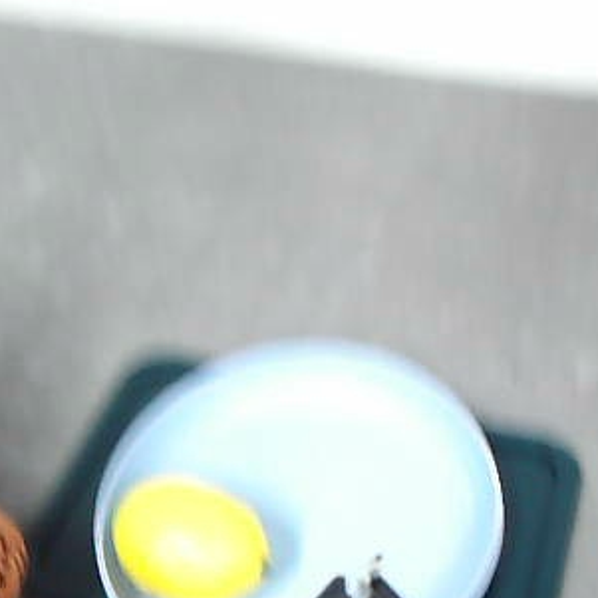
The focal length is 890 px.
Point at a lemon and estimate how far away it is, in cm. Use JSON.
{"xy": [189, 541], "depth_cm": 39.4}
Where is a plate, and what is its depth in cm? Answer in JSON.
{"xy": [342, 449], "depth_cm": 47.6}
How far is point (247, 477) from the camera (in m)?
0.470
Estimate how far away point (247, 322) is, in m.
0.555
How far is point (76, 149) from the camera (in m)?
0.671
